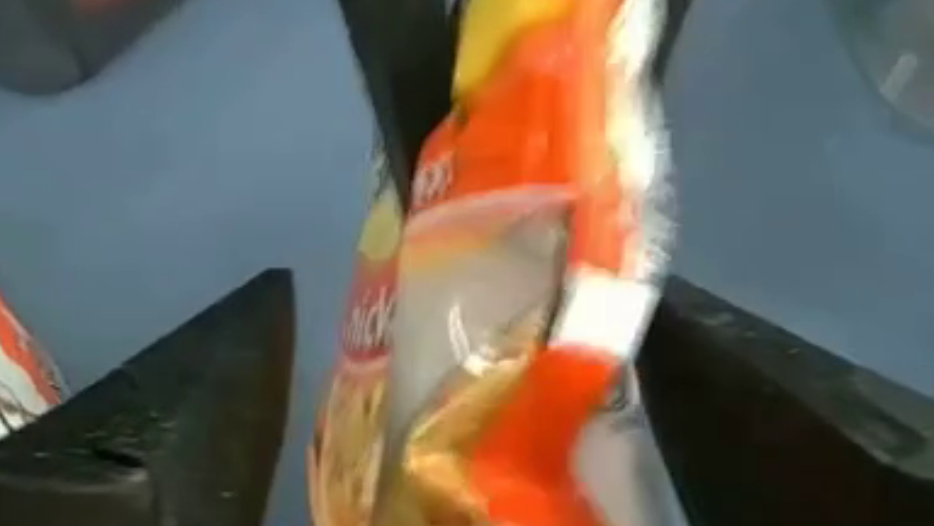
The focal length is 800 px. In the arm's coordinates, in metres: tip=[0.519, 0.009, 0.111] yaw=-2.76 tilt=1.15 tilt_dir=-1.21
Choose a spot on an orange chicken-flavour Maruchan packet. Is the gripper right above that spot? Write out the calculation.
Orange chicken-flavour Maruchan packet: pixel (499, 522)
Where the gripper would land: (485, 311)
Offset right in the image ≈ -0.002 m
Offset up in the image ≈ -0.032 m
Image right, in the arm's axes = (cos(yaw), sin(yaw)) = (cos(-2.76), sin(-2.76)) = (-0.928, -0.372)
Image up, in the arm's axes = (-sin(yaw), cos(yaw)) = (0.372, -0.928)
Move = offset right × image right + offset up × image up = -0.002 × (-0.928, -0.372) + (-0.032) × (0.372, -0.928) = (-0.010, 0.030) m
Goal = tip + move = (0.519, 0.009) + (-0.010, 0.030) = (0.509, 0.039) m
Distance to move = √((-0.010)² + 0.030²) = 0.032 m
Lined up (within 0.02 m)? 0.032 ≥ 0.02, so no
